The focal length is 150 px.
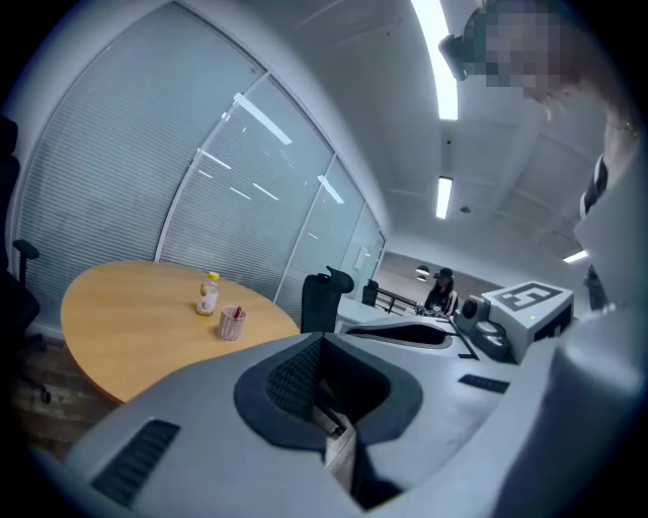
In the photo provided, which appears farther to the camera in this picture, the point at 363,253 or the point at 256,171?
the point at 363,253

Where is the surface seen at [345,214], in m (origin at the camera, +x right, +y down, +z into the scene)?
(0.304, -0.638, 2.178)

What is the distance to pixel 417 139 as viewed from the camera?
73.84 inches

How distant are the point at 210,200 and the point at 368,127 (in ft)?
8.187

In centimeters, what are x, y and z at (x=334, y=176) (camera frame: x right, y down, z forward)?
(11.9, -101.1, 174.8)

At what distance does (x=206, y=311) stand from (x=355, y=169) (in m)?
2.342

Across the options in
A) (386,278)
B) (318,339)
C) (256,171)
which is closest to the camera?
(318,339)

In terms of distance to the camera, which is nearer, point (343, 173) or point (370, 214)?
point (343, 173)

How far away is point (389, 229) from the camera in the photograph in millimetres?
3997

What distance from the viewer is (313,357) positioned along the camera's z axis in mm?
89

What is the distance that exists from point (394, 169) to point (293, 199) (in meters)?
2.610

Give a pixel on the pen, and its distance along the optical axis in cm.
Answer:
[238, 312], 42.9 cm

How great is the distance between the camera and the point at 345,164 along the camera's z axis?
180.3 centimetres

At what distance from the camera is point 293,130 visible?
1.138 metres

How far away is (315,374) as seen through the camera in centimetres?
8.7

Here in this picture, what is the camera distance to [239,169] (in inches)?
37.26

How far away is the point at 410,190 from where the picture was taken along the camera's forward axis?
10.465 ft

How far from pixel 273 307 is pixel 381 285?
15.701 ft
